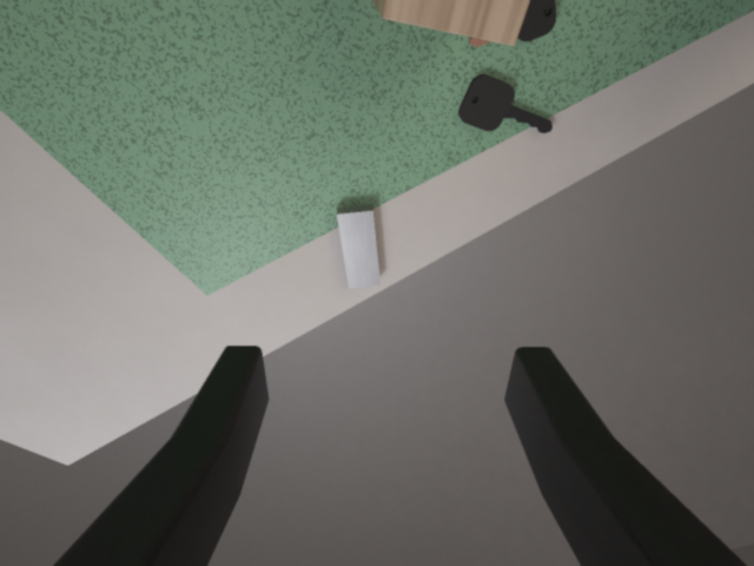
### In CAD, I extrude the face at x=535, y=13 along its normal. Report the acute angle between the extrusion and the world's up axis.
0 degrees

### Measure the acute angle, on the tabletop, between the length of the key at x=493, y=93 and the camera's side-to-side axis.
20 degrees

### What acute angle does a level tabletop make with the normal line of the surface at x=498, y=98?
90 degrees

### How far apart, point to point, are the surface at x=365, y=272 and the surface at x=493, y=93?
14 cm

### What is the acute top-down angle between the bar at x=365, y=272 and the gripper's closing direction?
84 degrees

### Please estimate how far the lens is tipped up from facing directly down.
39 degrees

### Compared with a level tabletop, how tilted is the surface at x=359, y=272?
0 degrees

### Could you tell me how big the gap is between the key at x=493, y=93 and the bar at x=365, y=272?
7 cm

